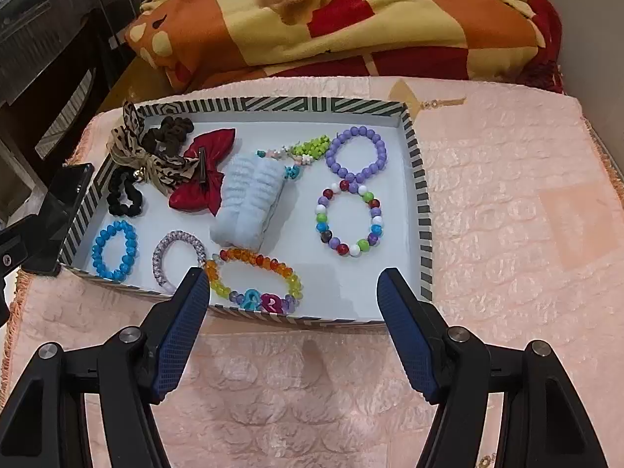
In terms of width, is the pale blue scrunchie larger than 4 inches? No.
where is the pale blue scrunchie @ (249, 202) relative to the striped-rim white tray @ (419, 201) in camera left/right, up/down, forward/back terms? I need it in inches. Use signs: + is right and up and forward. [-5.6, +0.0, +0.0]
